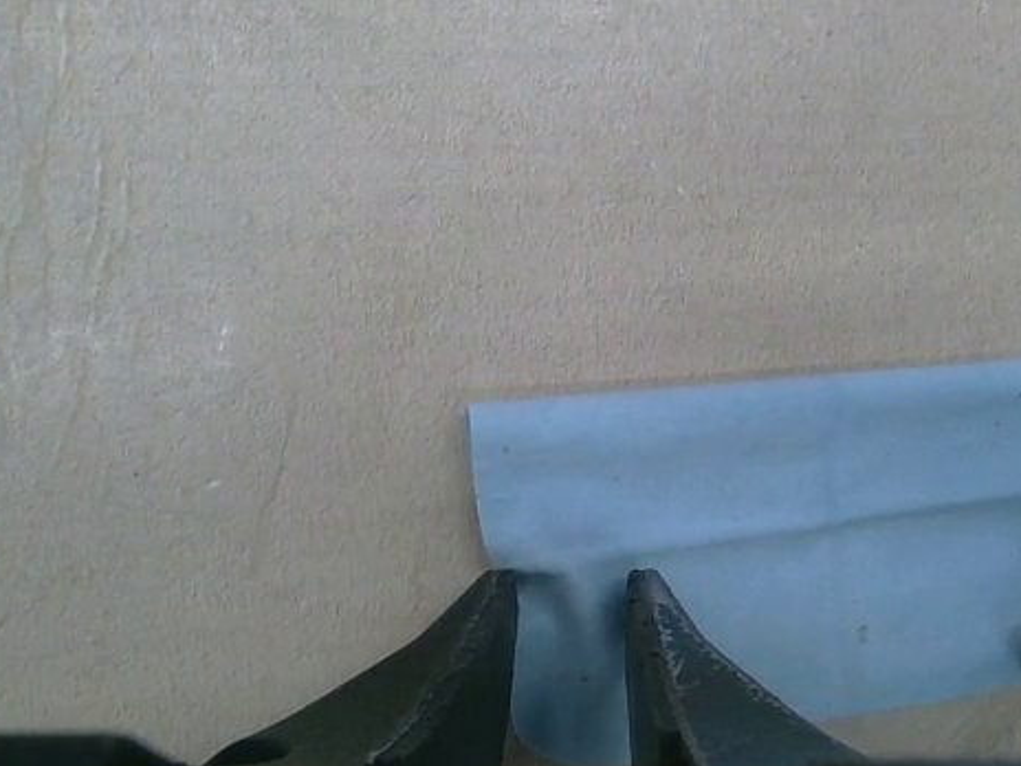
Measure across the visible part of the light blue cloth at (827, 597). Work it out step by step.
Physical size ≈ 6.7 cm
Edge pixels: (807, 377), (838, 717)
Size in the image = √((838 - 807)² + (717 - 377)²) = 341 px
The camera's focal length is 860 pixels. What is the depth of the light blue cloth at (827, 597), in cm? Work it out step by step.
Depth = focal length × physical size / size in the image = 860 × 6.7 / 341 = 16.9 cm
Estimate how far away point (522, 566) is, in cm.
15.2
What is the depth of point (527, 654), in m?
0.155
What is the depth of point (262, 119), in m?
0.138
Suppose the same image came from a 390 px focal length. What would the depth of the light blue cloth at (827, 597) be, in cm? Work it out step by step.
Depth = focal length × physical size / size in the image = 390 × 6.7 / 341 = 7.7 cm
